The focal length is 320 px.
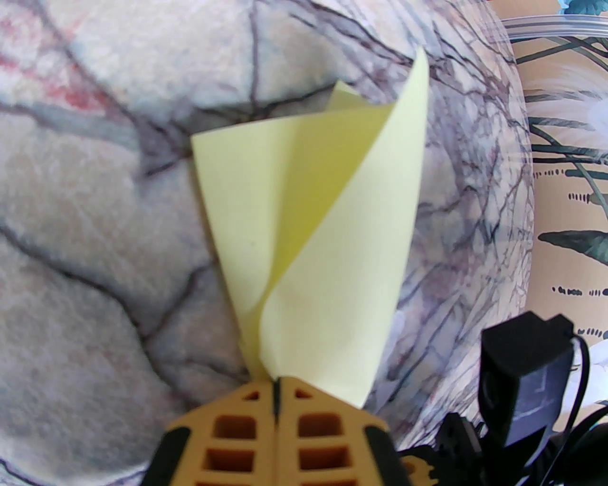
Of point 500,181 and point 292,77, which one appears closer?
point 292,77

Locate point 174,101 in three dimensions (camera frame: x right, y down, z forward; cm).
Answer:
(-2.6, -3.4, 7.3)

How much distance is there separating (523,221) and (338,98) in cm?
40.2

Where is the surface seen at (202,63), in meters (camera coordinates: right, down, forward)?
(-0.020, -0.047, 0.076)

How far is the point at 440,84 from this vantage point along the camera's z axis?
156mm

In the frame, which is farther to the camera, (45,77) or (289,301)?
(289,301)

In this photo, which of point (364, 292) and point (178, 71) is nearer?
point (178, 71)

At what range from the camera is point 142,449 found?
0.240 ft

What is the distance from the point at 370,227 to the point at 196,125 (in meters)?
0.057

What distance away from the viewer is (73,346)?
6.3cm

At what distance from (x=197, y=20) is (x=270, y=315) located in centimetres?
8.8

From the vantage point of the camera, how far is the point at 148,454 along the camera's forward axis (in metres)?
0.074

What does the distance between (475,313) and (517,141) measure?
0.256m

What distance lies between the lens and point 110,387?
0.068 metres

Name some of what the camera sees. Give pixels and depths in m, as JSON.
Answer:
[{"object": "paper plane", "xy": [323, 238], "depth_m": 0.088}]

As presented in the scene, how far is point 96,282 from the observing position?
6.6 cm

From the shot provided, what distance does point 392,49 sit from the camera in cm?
12.5

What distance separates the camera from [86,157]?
0.204 ft
